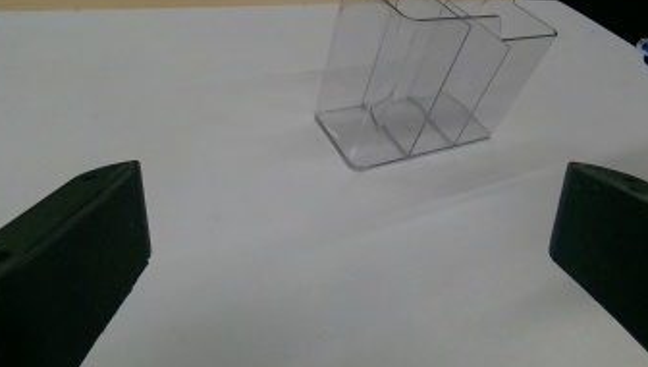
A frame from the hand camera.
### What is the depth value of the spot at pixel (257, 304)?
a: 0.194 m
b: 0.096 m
a

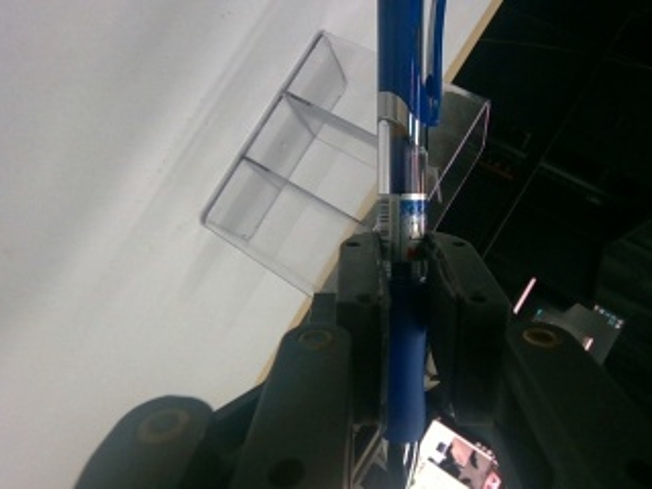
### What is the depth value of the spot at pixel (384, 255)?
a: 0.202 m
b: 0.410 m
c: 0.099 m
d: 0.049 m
c

